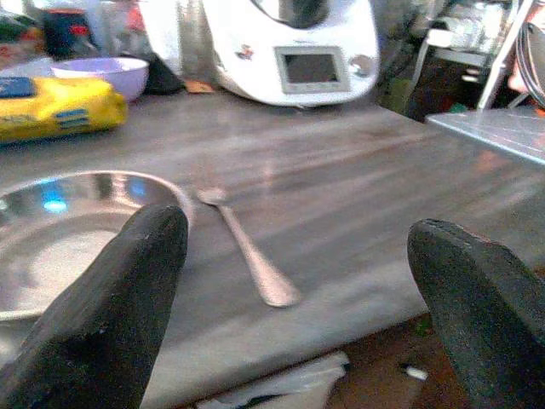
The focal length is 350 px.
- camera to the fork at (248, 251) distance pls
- About 253 mm.
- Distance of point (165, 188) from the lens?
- About 273 mm.
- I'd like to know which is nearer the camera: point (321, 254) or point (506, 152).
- Point (321, 254).
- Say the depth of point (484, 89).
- About 651 mm.
